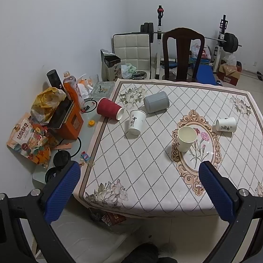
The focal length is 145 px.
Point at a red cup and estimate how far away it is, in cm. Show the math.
Pixel: (110, 109)
Edge pixels: (97, 104), (122, 113)
Apparent size = √((122 - 97)² + (113 - 104)²) = 27 px
Actual size ≈ 12.5 cm
Distance from the camera = focal length × actual size / apparent size = 145 × 12.5 / 27 = 67.1 cm
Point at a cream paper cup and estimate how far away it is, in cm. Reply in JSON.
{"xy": [186, 139], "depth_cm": 49.3}
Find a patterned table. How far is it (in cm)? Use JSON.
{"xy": [161, 183], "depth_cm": 47.1}
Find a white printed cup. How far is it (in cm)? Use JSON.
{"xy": [226, 124], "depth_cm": 55.6}
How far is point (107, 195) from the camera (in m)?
0.45
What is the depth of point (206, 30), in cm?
187.4
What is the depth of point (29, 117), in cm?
49.3
